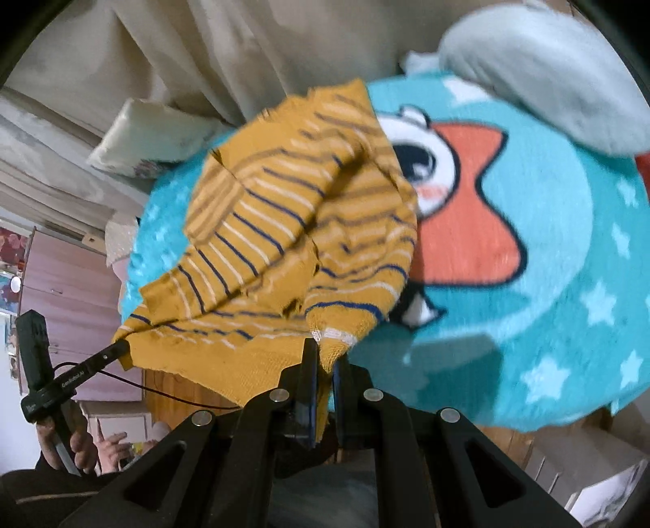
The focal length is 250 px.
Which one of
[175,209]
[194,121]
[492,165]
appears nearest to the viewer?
[492,165]

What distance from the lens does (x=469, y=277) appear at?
0.23 m

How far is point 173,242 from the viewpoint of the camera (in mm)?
481

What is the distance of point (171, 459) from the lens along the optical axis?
0.05 m

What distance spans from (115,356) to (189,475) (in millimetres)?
292

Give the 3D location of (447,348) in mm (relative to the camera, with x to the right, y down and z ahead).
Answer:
(124, 68, 221)

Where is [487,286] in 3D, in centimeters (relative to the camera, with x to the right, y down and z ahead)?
(16.7, 0.6, 21.5)

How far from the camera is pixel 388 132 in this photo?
0.31 m

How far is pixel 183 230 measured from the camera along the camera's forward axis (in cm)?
42.5

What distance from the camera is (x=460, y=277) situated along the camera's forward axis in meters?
0.23

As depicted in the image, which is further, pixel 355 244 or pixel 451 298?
pixel 355 244

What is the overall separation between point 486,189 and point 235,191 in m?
0.36

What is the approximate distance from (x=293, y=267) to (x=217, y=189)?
232 mm

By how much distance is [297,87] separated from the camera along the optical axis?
16.02 inches

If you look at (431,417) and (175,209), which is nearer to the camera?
(431,417)

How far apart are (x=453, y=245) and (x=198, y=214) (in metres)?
0.41

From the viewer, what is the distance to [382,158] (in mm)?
270
